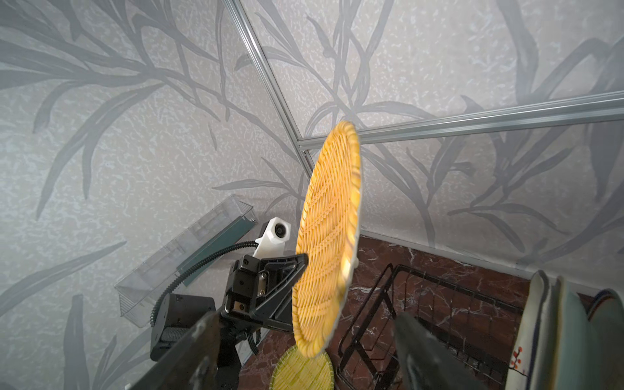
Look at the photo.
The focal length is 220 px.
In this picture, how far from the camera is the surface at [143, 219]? Approximately 56.0 centimetres.
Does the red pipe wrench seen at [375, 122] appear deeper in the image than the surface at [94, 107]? I can't see the red pipe wrench here.
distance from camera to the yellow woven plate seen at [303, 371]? Its depth is about 57.7 centimetres.
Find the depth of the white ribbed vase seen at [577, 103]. I can't find the white ribbed vase in this picture.
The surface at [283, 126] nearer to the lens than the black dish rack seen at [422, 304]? no
